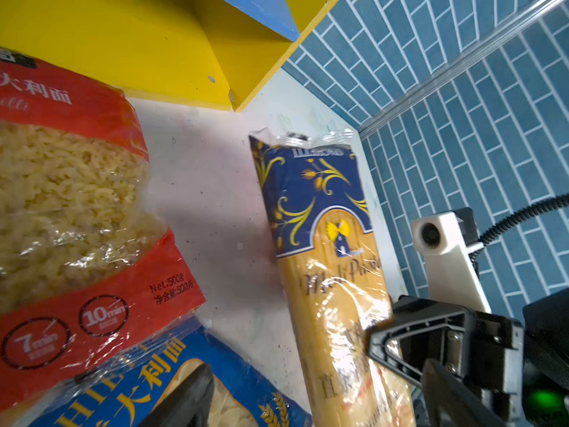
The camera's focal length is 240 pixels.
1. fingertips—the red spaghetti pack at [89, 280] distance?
14.4 centimeters
